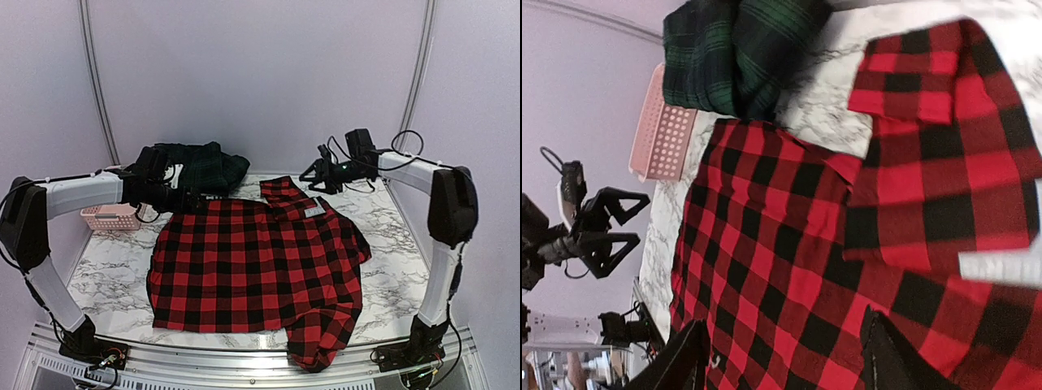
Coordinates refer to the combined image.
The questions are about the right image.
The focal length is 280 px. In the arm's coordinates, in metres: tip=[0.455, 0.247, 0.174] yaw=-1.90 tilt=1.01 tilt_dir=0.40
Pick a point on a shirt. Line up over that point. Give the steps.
Shirt: at (790, 245)
Going straight down, the gripper lands at: (920, 284)
Offset right in the picture ≈ -0.147 m
Offset up in the picture ≈ 0.043 m
Picture right, in the arm's axes = (cos(yaw), sin(yaw)) = (cos(-1.90), sin(-1.90)) = (-0.323, -0.946)
Picture up, in the arm's axes = (-sin(yaw), cos(yaw)) = (0.946, -0.323)
Move = offset right × picture right + offset up × picture up = -0.147 × (-0.323, -0.946) + 0.043 × (0.946, -0.323) = (0.088, 0.125) m
Target = tip + move = (0.455, 0.247) + (0.088, 0.125) = (0.543, 0.372) m
Length of the move = √(0.088² + 0.125²) = 0.153 m
Lined up before moving (within 0.02 m)? 0.153 ≥ 0.02, so no
